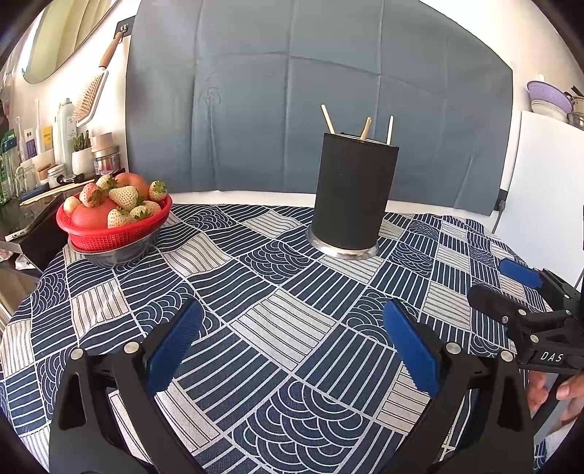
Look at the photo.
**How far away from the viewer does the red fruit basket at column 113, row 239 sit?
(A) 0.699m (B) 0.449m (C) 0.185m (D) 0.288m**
(C) 0.185m

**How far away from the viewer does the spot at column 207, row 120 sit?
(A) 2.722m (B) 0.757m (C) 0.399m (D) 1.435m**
(C) 0.399m

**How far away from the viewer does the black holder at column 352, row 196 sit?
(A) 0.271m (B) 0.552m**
(A) 0.271m

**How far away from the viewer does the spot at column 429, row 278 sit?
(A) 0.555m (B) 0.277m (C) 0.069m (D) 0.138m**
(B) 0.277m

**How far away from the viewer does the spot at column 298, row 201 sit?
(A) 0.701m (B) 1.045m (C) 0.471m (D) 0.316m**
(C) 0.471m

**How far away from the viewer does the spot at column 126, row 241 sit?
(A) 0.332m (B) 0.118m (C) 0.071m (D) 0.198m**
(D) 0.198m

